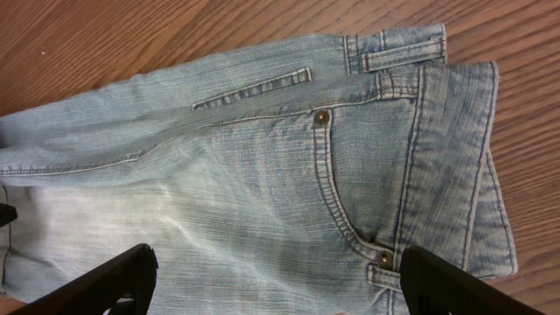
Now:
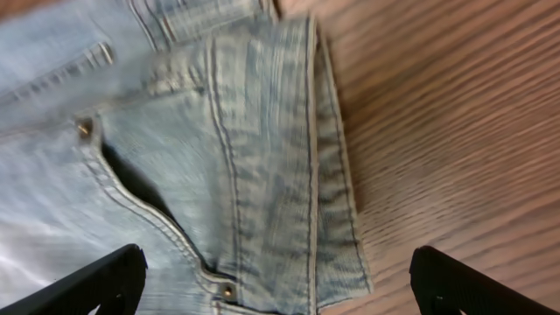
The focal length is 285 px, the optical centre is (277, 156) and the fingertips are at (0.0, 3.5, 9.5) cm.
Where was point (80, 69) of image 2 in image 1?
[283, 84]
